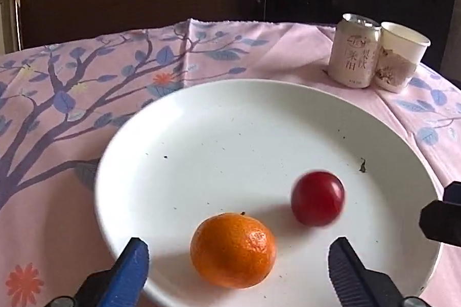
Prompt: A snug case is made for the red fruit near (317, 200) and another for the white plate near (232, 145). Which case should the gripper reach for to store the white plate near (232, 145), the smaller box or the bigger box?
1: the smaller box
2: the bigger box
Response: 2: the bigger box

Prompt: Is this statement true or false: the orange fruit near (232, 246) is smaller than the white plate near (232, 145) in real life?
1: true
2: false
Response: 1: true

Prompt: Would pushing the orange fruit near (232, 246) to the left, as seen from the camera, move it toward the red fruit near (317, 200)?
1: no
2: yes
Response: 1: no

